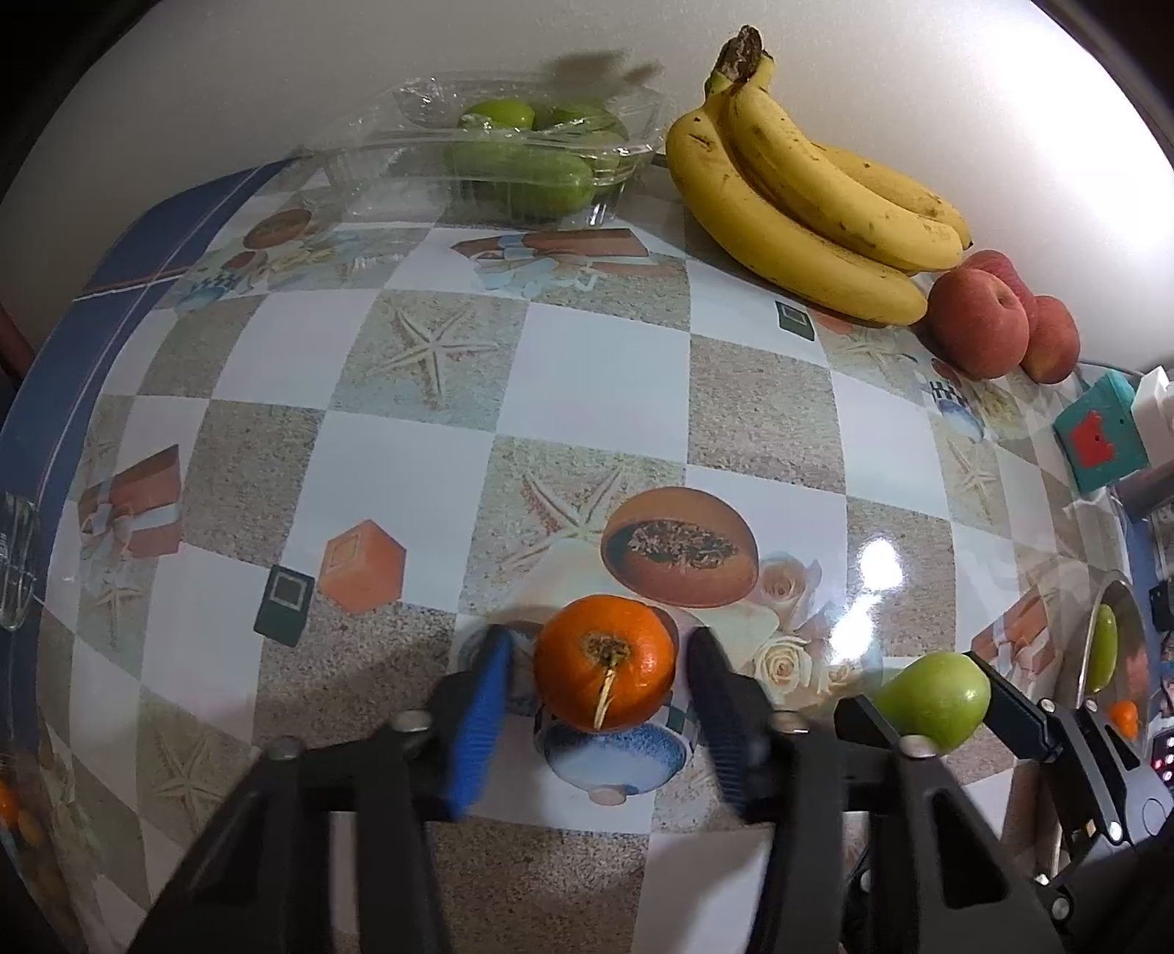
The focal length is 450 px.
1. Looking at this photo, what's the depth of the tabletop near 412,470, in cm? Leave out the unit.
14.2
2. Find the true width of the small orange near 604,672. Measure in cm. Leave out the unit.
3.5
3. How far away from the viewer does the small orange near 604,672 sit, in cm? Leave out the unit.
10.0
